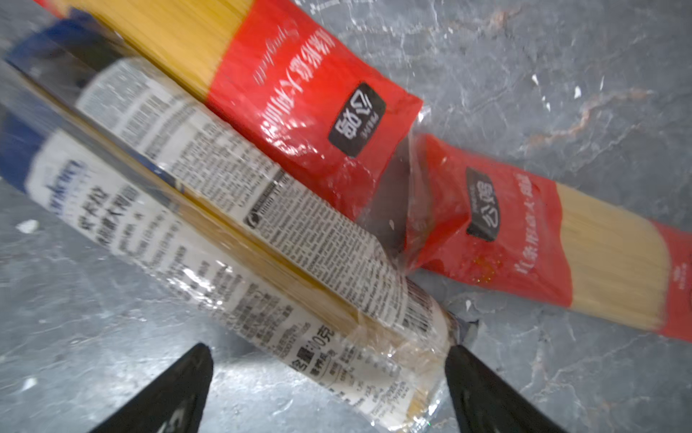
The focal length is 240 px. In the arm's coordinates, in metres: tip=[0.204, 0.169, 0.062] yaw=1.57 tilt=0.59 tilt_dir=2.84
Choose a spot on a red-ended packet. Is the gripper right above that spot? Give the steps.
Red-ended packet: pixel (299, 94)
Spot straight below the gripper: (318, 332)
Offset right in the image ≈ -0.011 m
Offset up in the image ≈ 0.113 m
Image right, in the arm's axes = (cos(yaw), sin(yaw)) = (cos(1.57), sin(1.57)) = (0.001, 1.000)
Image up, in the arm's axes = (-sin(yaw), cos(yaw)) = (-1.000, 0.001)
Move = offset right × image right + offset up × image up = -0.011 × (0.001, 1.000) + 0.113 × (-1.000, 0.001) = (-0.113, -0.011) m
Goal = tip + move = (0.204, 0.169) + (-0.113, -0.011) = (0.091, 0.158) m
Length of the move = √((-0.113)² + (-0.011)²) = 0.114 m
Lined up (within 0.02 m)? 0.114 ≥ 0.02, so no
